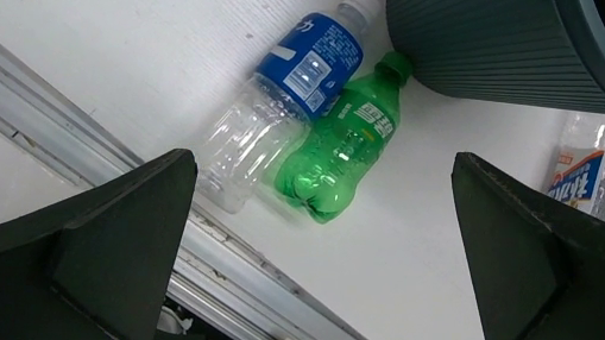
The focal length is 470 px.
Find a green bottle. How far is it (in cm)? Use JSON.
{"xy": [345, 144], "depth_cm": 36.5}
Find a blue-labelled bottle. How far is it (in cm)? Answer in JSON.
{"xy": [294, 99], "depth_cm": 34.9}
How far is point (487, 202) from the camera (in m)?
0.115
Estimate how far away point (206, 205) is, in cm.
38.8
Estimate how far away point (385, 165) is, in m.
0.438
